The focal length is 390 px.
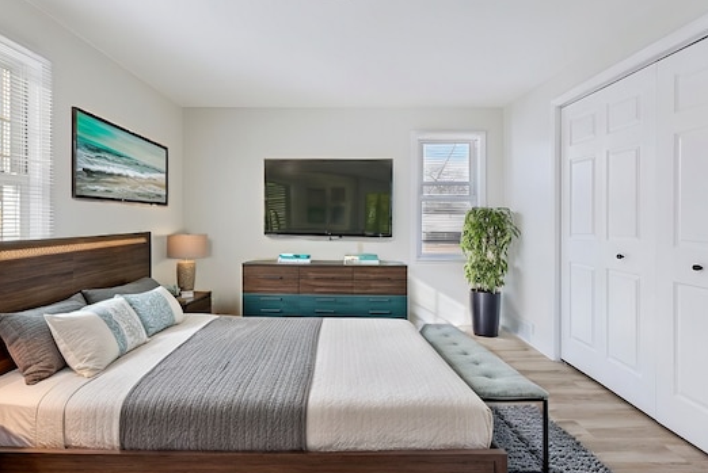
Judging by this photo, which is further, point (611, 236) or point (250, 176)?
point (250, 176)

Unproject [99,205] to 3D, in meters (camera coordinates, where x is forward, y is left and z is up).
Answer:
(2.81, 1.88, 0.23)

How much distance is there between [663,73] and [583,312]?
1811 mm

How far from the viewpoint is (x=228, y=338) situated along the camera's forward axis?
2.42m

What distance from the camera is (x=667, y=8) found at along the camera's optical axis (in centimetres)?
223

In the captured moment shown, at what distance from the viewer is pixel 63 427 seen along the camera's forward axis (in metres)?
1.59

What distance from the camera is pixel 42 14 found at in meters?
2.24

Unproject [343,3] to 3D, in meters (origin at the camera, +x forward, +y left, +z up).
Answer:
(2.19, 0.06, 1.36)

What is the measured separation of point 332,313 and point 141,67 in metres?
2.82

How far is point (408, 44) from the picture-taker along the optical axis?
8.96 ft

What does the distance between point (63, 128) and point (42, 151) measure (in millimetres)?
243

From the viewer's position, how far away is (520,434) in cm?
236

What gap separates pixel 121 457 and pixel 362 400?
38.8 inches

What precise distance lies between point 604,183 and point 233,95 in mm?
3447

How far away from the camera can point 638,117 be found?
8.45ft

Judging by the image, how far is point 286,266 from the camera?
156 inches

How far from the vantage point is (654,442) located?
229 cm

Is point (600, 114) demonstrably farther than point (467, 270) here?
No

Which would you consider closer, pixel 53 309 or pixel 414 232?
pixel 53 309

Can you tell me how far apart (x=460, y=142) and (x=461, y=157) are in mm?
175

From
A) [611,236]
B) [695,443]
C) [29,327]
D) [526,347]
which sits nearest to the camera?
[29,327]

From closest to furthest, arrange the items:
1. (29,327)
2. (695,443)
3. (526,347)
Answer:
(29,327)
(695,443)
(526,347)

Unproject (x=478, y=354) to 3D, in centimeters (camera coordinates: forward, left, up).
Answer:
(244, -76, -72)
